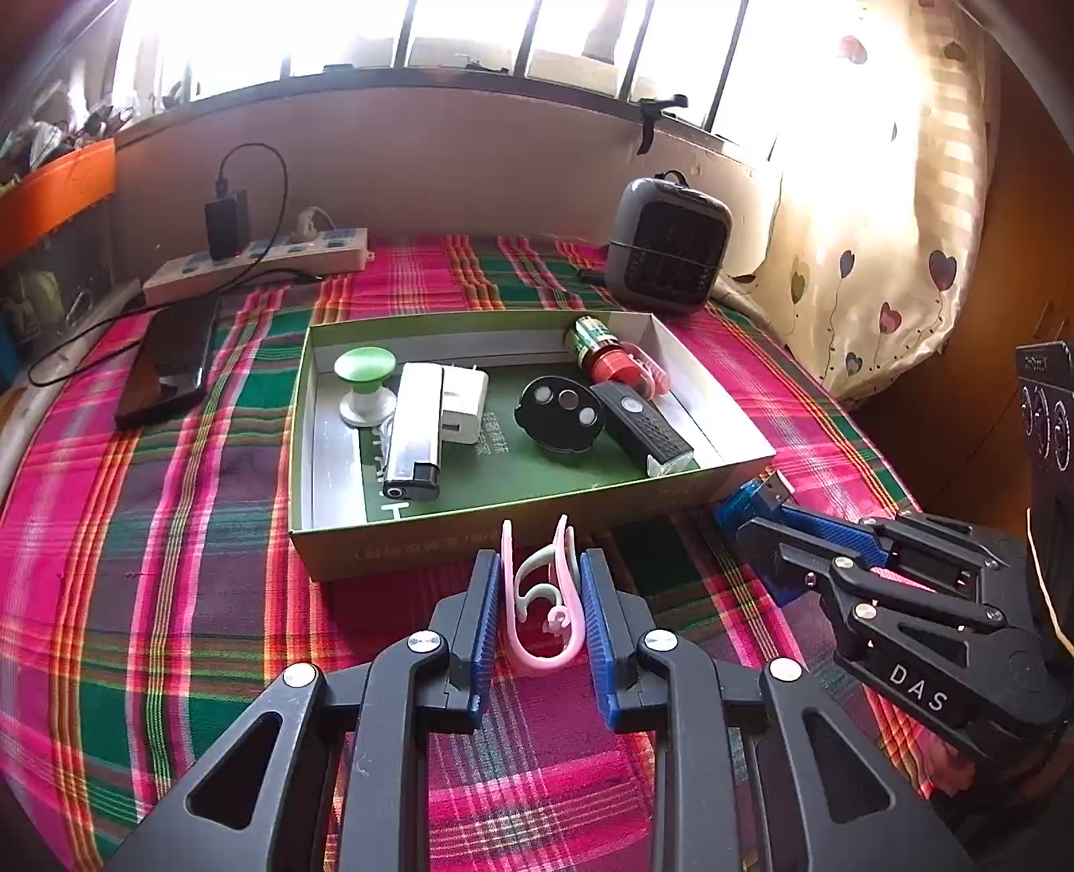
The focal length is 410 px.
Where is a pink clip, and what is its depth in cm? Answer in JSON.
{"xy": [564, 622], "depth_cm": 11.2}
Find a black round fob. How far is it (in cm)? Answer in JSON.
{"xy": [557, 410], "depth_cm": 21.9}
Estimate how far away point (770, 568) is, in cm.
13.6
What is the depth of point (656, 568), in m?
0.185
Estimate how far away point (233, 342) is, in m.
0.243
